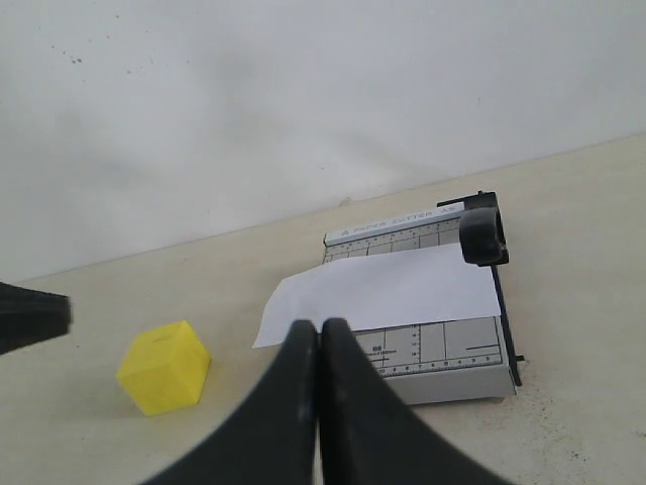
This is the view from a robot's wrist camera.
Q: From this vantage point, how far off is the yellow cube near x=164, y=368?
A: About 0.475 m
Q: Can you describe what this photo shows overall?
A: A grey paper cutter with a white sheet lying across it sits on a pale beige surface in front of a plain light wall. A yellow cube stands to its left. Dark, blurry gripper parts show at the left and bottom edges.
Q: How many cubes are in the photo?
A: One
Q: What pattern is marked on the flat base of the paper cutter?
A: A grid of dark lines
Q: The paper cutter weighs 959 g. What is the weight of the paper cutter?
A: 959 g
Q: Estimate the distance between the camera and the point at x=325, y=168.
A: About 0.711 m
